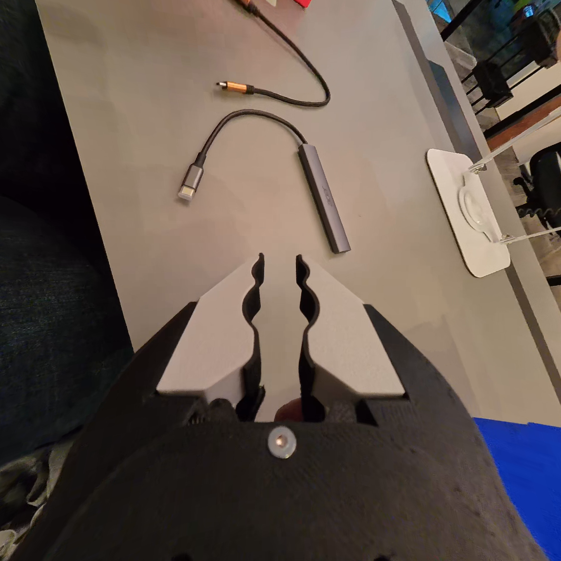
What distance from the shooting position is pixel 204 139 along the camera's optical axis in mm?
206

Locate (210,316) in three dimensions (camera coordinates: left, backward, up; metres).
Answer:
(0.026, -0.087, -0.013)

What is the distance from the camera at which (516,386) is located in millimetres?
349

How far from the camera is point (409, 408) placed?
6.0 centimetres

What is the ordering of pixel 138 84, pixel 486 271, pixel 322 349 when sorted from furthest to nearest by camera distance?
pixel 486 271 > pixel 138 84 > pixel 322 349

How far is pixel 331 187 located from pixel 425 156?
24.0cm

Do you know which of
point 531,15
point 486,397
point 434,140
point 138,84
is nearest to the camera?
point 138,84

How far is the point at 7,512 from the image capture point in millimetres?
344

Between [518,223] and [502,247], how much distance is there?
0.150 m

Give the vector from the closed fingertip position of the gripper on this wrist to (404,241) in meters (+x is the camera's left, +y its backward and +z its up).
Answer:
(-0.161, -0.154, 0.036)

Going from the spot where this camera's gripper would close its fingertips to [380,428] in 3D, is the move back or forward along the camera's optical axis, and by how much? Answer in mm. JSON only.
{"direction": "back", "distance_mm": 97}

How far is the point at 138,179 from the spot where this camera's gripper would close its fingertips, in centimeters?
12.1

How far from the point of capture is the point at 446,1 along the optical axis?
2.789m

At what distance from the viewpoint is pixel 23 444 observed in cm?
17.5

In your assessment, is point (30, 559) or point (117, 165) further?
point (117, 165)

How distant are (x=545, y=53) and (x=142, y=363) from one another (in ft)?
8.620

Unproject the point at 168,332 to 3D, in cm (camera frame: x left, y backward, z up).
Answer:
(3.8, -8.0, -1.8)

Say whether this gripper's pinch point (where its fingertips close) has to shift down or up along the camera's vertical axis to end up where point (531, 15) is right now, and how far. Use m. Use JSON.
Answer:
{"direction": "up", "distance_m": 4.489}

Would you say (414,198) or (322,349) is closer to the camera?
(322,349)

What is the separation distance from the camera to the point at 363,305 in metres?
0.094

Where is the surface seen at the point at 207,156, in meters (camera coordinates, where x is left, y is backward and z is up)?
(0.063, -0.203, 0.107)

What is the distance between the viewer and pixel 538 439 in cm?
21.5

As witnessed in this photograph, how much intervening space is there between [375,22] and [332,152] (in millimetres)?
348

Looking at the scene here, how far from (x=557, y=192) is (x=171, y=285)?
6.943ft

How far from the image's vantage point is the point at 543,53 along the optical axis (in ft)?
4.839

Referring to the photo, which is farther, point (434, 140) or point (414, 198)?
point (434, 140)

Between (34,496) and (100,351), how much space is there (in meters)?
0.362
